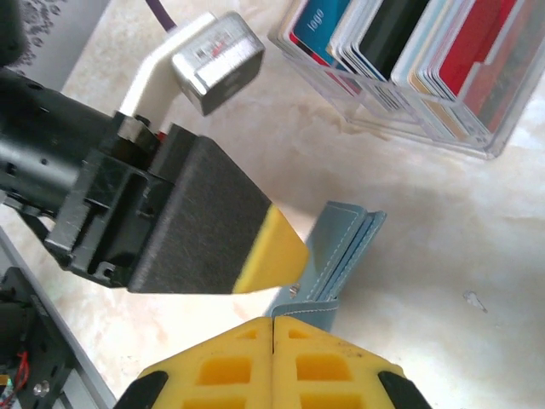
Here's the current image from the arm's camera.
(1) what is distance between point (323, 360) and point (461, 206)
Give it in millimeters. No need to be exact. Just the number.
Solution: 147
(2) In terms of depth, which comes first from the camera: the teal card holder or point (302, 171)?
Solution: teal card holder
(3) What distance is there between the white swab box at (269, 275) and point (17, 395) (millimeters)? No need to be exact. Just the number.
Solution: White swab box not visible
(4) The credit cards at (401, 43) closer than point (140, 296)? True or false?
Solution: True
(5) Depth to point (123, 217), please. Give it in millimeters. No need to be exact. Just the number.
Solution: 119
